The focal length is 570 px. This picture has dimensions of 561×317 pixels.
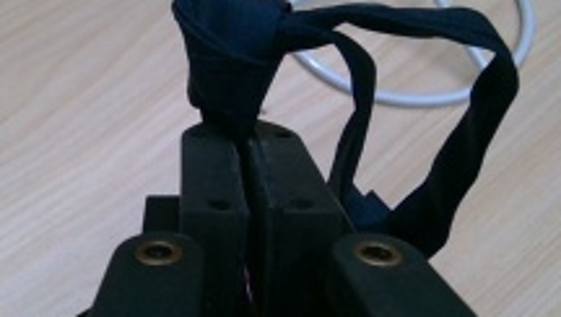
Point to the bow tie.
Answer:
(232, 40)

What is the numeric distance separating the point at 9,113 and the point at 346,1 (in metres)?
0.191

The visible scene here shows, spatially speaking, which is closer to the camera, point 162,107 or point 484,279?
point 484,279

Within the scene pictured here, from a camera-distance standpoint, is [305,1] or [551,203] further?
[305,1]

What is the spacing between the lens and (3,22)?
0.969 feet

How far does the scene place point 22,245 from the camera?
23.2 centimetres

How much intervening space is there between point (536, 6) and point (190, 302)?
1.048 feet

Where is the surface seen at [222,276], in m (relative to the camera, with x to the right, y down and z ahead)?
(-0.009, 0.018, 0.085)

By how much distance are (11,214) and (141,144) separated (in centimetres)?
6.8

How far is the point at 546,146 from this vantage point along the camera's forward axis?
0.932 ft

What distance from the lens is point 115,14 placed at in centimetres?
30.5

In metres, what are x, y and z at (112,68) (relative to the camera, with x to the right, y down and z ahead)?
(-0.087, -0.047, 0.285)

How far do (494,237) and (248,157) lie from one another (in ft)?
0.587

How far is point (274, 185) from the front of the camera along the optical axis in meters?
0.091

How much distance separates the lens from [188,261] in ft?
0.243

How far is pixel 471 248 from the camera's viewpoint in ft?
0.833

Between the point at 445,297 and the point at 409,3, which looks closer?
the point at 445,297

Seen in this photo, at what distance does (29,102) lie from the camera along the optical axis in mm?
270
